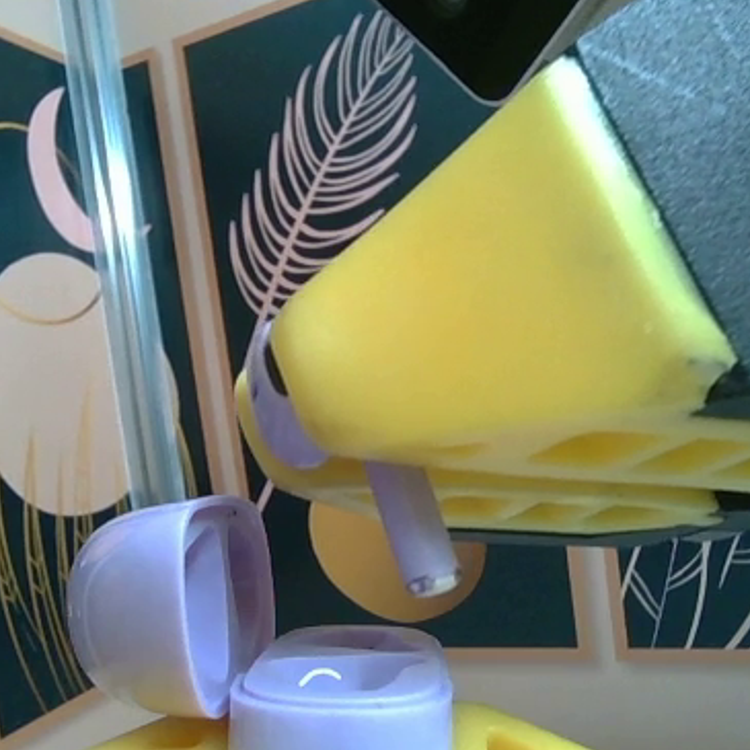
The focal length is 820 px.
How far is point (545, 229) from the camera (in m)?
0.069
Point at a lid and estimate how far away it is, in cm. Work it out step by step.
Pixel: (169, 590)
Opposite edges: (171, 504), (171, 714)
Apparent size = 714 - 504 = 210 px
Physical size: about 1.9 cm
Distance = focal length * physical size / apparent size = 820 * 1.9 / 210 = 7.4 cm
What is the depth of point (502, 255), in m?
0.071
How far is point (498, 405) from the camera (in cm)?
7.1
